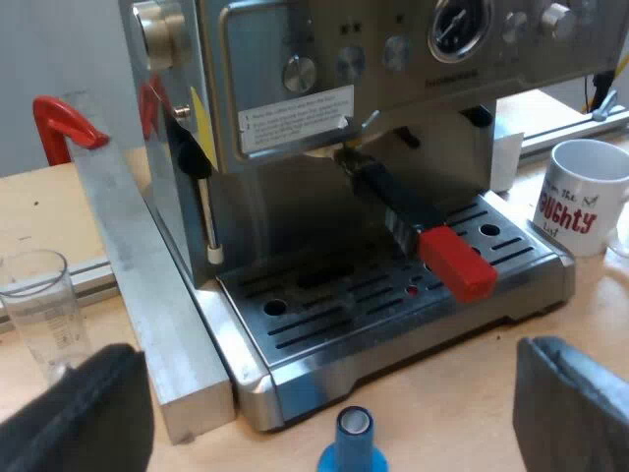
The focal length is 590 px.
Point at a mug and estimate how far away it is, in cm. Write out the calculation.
Location: (584, 196)
Opposite edges: (581, 140), (581, 256)
Apparent size = 256 − 140 = 116 px
True size ≈ 11.9 cm
Depth = focal length × true size ÷ apparent size = 590 × 11.9 ÷ 116 = 60.5 cm
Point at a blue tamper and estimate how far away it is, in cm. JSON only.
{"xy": [352, 452], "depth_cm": 38.3}
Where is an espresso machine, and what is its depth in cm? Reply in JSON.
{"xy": [317, 132], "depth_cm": 33.6}
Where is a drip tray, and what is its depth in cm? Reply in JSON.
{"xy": [305, 302], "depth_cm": 48.1}
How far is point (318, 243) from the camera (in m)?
0.537
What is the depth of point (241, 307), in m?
0.476
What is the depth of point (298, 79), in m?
0.311
